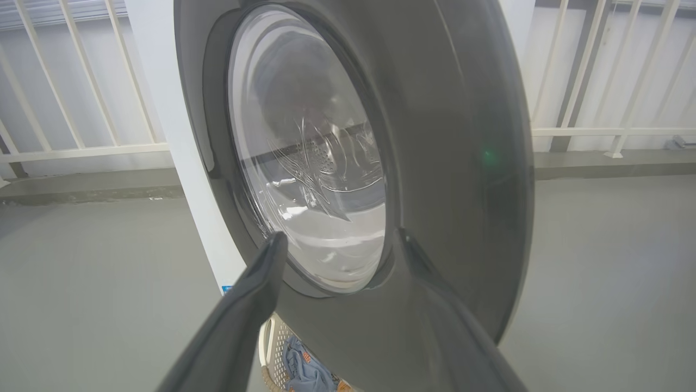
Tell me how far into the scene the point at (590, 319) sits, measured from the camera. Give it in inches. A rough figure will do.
25 in

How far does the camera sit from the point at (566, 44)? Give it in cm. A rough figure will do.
119 cm

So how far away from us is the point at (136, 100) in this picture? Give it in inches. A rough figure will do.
43 in

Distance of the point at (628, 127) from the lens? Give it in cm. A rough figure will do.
128 cm

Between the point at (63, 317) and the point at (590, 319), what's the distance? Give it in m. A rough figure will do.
1.34 m

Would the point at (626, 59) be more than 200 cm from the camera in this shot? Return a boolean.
false

